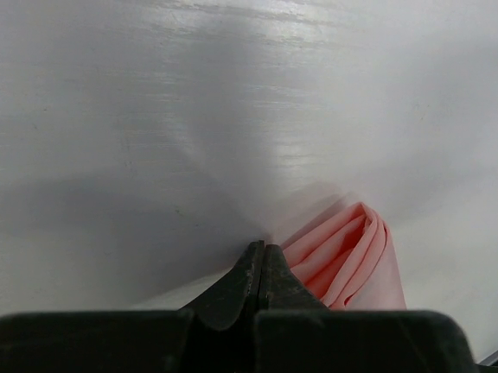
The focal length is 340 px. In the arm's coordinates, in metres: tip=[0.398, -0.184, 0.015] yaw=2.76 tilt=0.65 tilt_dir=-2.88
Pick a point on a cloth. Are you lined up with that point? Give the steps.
Cloth: pixel (343, 259)
Going straight down, the gripper lands at: (262, 246)
Gap right in the image: about 0.033 m
Gap up in the image: about -0.009 m
Image right, in the arm's axes = (cos(yaw), sin(yaw)) = (cos(2.76), sin(2.76)) = (-0.928, 0.372)
Image up, in the arm's axes = (-sin(yaw), cos(yaw)) = (-0.372, -0.928)
Move = gap right * image right + gap up * image up = 0.033 * (-0.928, 0.372) + (-0.009) * (-0.372, -0.928) = (-0.027, 0.021) m
Goal = tip + move = (0.398, -0.184) + (-0.027, 0.021) = (0.371, -0.163) m
Distance to move = sqrt((-0.027)^2 + 0.021^2) = 0.034 m
Lined up (within 0.02 m)? 0.034 >= 0.02, so no
